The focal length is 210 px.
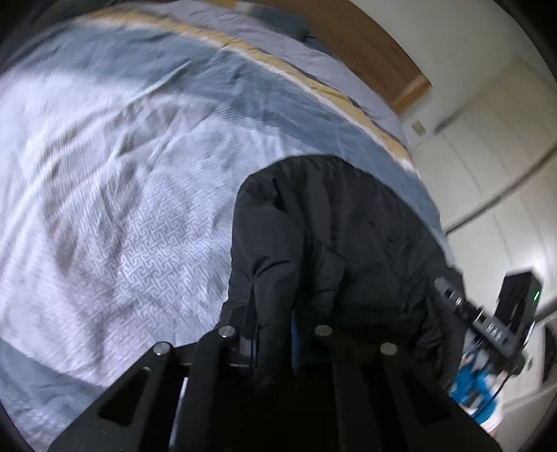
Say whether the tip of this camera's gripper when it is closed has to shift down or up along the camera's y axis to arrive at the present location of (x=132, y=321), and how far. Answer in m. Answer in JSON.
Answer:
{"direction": "down", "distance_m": 0.019}

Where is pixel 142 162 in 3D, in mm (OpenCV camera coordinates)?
(-112, -60, 150)

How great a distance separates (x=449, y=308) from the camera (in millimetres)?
151

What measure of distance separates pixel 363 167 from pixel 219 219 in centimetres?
35.5

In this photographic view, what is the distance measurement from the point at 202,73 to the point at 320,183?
0.277 m

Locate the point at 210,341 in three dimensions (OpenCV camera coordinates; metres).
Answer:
(-0.024, 0.041, 0.071)

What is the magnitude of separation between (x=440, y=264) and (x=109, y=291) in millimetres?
305

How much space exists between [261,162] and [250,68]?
320mm

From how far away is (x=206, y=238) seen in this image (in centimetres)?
15.8

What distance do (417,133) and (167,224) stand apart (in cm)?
184.8

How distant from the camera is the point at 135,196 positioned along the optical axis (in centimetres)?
13.7

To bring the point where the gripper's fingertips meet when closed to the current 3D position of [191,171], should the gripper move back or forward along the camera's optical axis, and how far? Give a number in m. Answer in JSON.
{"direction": "forward", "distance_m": 0.046}

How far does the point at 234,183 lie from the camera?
19.7cm

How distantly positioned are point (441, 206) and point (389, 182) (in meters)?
1.172

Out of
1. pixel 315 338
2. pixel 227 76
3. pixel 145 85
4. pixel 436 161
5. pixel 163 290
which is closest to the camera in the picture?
pixel 315 338

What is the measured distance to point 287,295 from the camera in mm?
100

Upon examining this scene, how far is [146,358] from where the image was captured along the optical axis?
0.059 metres

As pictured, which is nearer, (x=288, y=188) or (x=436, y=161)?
(x=288, y=188)

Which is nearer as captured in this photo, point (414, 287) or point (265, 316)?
point (265, 316)

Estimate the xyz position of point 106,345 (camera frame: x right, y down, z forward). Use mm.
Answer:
(-102, 67, 86)

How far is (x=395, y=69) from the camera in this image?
2.709ft

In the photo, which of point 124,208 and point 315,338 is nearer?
point 315,338

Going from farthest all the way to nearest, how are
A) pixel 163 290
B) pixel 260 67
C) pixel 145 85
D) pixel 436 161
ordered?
pixel 436 161 > pixel 260 67 > pixel 145 85 > pixel 163 290

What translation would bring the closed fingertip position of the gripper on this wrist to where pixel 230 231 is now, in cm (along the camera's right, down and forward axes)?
(-3.6, -3.7, 4.2)

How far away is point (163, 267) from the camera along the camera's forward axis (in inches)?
5.15

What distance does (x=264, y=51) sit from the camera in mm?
537

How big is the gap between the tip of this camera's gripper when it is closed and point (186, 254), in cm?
6.7
